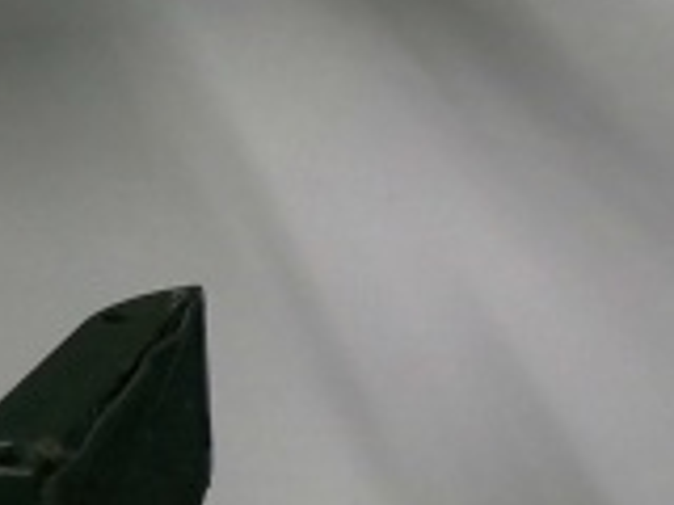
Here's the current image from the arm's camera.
Relative to the camera, the spot at pixel [52, 56] sits at a depth of 12.5 inches.
The spot at pixel [389, 128] lies at roughly 9.9 inches from the camera.
The picture puts the spot at pixel [372, 153] at a depth of 9.7 inches.
